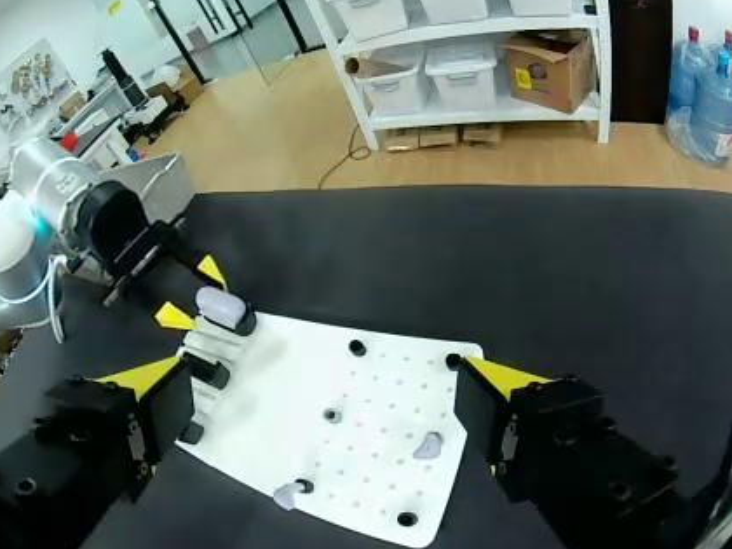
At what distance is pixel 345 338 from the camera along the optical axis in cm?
31.3

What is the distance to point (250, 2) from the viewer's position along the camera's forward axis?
9.195 feet

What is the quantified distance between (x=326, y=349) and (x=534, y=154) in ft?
4.821

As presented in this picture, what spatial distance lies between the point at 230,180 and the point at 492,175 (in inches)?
59.39

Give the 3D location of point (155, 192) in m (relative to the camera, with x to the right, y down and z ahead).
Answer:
(-0.318, -0.119, 0.485)

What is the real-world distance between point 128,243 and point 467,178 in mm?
1388

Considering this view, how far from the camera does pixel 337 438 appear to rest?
0.858 ft

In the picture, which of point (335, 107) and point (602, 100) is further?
point (335, 107)

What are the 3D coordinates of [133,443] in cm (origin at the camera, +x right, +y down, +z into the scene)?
(-5.2, 4.1, 6.6)

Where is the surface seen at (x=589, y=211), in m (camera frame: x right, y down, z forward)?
(0.220, -0.055, 0.309)

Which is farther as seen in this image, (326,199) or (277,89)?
(277,89)

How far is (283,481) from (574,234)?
0.324 m

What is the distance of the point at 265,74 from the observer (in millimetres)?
3150

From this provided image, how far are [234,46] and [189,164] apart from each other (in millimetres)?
1936

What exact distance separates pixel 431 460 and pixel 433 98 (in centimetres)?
165.0

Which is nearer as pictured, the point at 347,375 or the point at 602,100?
the point at 347,375

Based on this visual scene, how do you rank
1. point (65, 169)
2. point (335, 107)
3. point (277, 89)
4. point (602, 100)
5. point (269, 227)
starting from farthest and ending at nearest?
point (277, 89) → point (335, 107) → point (602, 100) → point (269, 227) → point (65, 169)

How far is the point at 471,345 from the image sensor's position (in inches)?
10.72

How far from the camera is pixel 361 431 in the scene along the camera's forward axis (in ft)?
0.850

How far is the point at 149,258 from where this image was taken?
0.339 m

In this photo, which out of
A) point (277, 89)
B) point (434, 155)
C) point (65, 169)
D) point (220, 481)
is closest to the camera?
point (220, 481)

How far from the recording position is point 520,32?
121.3 centimetres

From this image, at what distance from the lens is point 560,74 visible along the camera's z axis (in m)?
1.135
